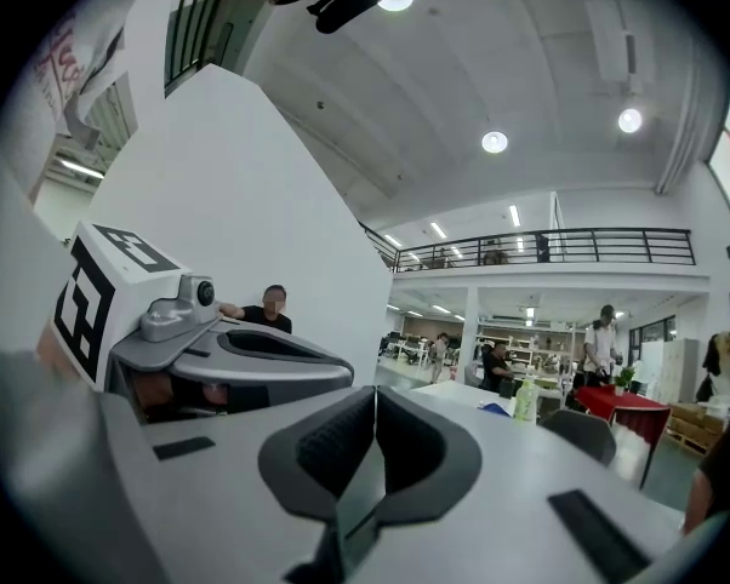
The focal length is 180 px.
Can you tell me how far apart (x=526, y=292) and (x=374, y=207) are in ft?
20.221

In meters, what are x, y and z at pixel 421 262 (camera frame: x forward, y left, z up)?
(5.300, -1.689, 0.900)

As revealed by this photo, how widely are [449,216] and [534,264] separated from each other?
3874 mm

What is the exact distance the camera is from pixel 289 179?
1.819 metres

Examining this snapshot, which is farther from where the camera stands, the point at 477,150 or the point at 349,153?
the point at 349,153

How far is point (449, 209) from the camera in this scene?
15.939ft

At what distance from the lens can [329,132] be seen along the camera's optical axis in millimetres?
4267

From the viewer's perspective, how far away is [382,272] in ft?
9.861

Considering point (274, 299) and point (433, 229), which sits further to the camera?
point (433, 229)

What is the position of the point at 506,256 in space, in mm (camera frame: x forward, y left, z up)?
(3531, -3257, 851)

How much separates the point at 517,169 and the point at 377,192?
465.0cm

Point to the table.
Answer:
(462, 401)

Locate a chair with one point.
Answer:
(580,430)

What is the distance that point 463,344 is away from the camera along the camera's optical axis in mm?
3517

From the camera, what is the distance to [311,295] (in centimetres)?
209.3

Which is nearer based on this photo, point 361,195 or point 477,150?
point 477,150

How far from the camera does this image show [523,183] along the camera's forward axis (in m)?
3.271

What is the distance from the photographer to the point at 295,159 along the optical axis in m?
1.842

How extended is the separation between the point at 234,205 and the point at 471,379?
10.894 ft
